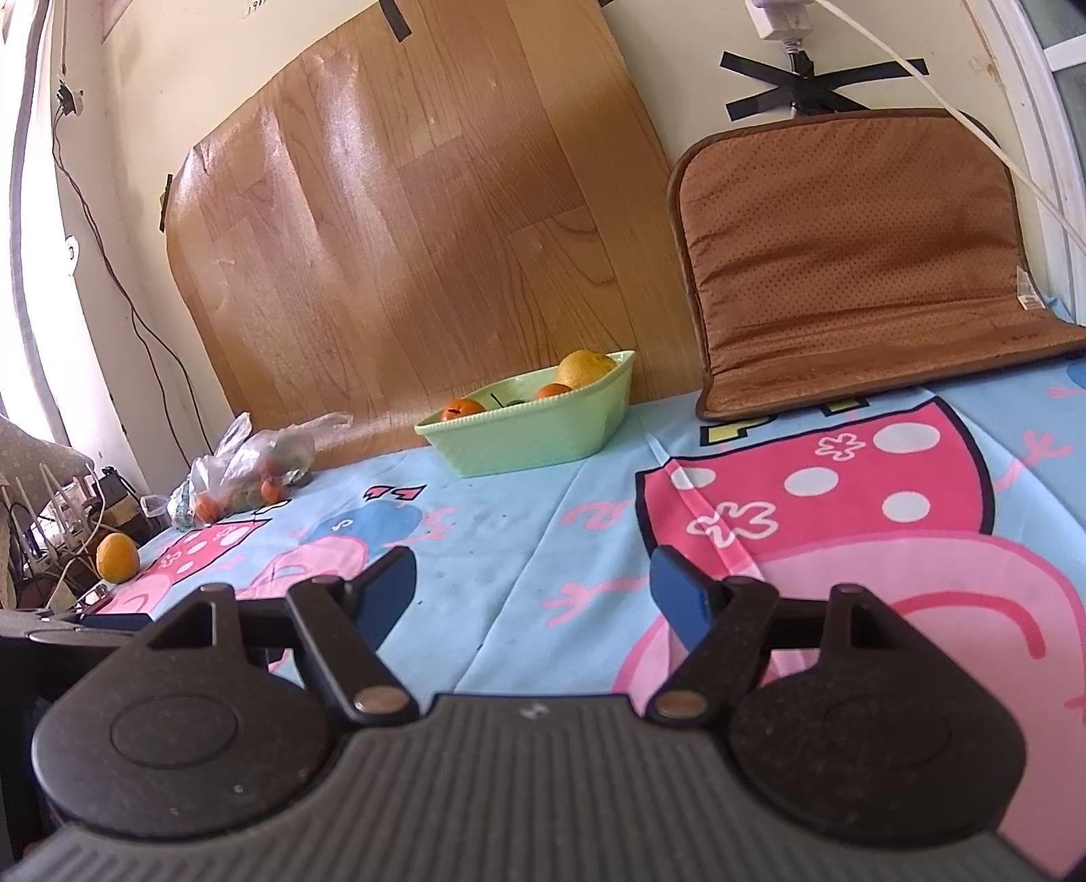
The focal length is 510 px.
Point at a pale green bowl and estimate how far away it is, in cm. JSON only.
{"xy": [567, 427], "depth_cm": 36.5}
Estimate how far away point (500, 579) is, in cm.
24.9
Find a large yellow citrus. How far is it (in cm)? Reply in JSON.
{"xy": [582, 366], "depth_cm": 44.8}
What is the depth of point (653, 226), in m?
0.449
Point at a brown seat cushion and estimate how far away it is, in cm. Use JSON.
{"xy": [850, 252], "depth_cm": 37.4}
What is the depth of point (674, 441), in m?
0.340
